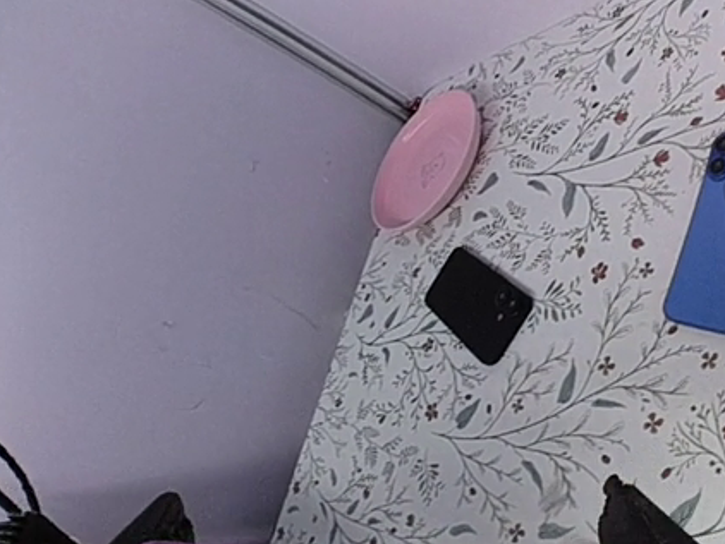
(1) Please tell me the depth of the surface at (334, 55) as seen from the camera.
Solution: 841 mm
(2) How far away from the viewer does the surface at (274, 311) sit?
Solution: 798 mm
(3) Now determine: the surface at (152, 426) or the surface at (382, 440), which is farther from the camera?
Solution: the surface at (152, 426)
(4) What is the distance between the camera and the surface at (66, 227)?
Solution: 664 mm
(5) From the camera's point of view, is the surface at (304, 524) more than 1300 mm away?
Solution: no
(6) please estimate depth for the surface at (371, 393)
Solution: 643 mm
